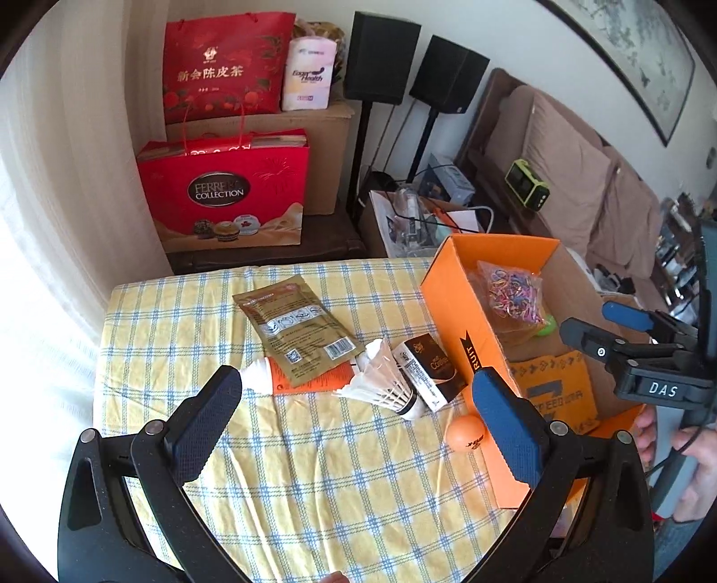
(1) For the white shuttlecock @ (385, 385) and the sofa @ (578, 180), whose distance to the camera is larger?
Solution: My answer is the sofa.
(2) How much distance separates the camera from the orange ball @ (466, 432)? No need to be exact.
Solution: Around 21 cm.
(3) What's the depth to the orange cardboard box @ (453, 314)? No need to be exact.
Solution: I'd estimate 28 cm.
